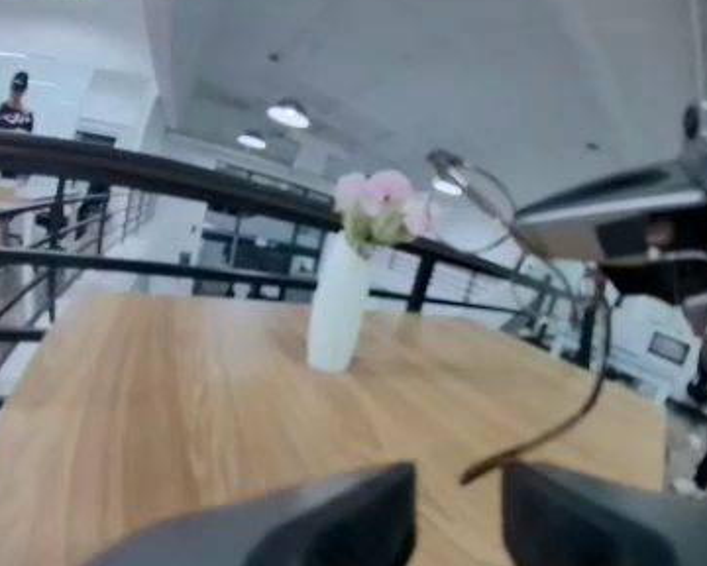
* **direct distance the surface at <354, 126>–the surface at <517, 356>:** 227.6 inches.
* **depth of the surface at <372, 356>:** 21.1 inches.
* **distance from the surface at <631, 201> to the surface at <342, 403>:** 14.2 inches.
